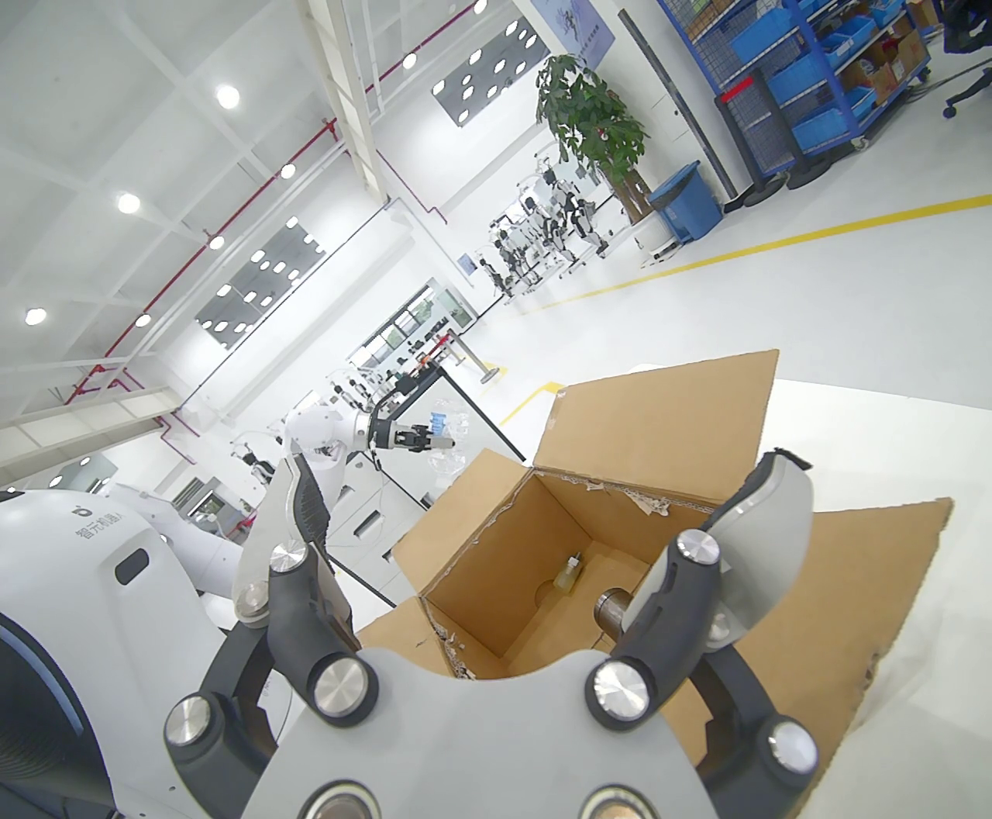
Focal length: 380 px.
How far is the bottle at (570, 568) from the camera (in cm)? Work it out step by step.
True size ≈ 5.4 cm
Edge pixels: (560, 590), (578, 554)
Size in pixels = sqrt((578 - 560)^2 + (590 - 554)^2) = 40 px
Distance from the camera = focal length * true size / size in pixels = 380 * 5.4 / 40 = 51.3 cm
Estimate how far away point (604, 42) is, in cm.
243.5
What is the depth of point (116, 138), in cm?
322.2
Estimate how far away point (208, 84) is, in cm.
351.1
